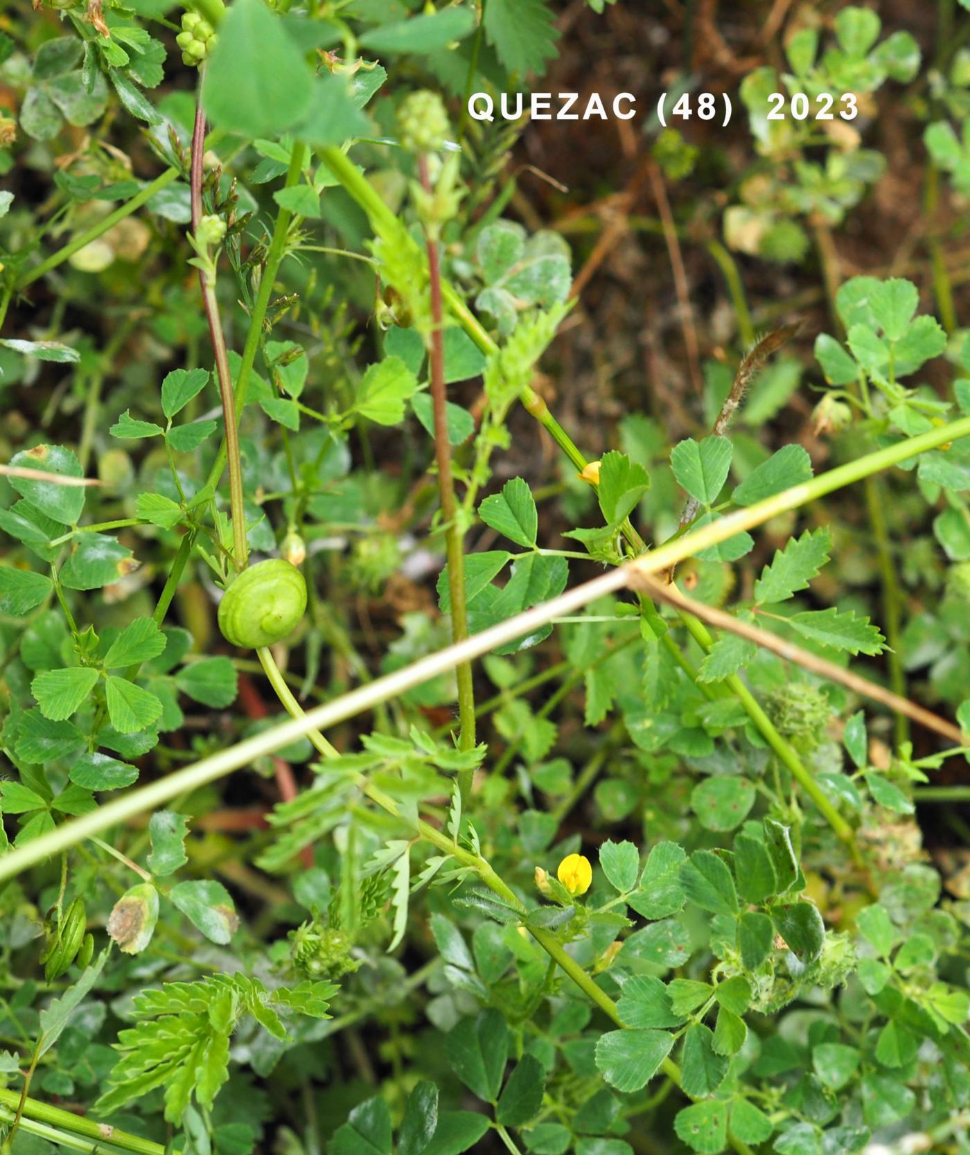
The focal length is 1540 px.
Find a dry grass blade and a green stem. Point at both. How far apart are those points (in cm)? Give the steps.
Dry grass blade: pixel (800, 657), depth ≈ 20.8 cm
Green stem: pixel (450, 493), depth ≈ 21.1 cm
Offset in the image plane ≈ 5.2 cm
Depth offset = 21.1 - 20.8 = 0.3 cm
Straight-line distance = √(offset in the image plane² + depth offset²) = √(5.2² + 0.3²) = 5.2 cm
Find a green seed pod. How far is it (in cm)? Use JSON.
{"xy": [262, 604], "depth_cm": 22.3}
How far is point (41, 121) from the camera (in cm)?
29.6
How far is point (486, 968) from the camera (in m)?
0.27
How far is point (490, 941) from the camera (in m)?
0.27
